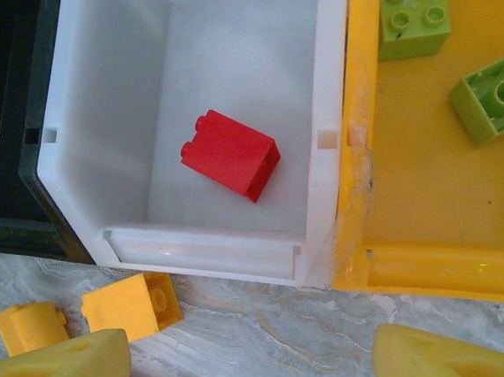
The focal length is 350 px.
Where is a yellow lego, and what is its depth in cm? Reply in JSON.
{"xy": [138, 304], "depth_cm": 17.8}
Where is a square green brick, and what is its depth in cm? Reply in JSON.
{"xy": [414, 26], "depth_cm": 17.2}
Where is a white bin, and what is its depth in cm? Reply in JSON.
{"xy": [143, 66], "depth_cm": 19.7}
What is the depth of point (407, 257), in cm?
13.9
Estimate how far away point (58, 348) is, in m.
0.078
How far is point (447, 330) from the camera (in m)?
0.175
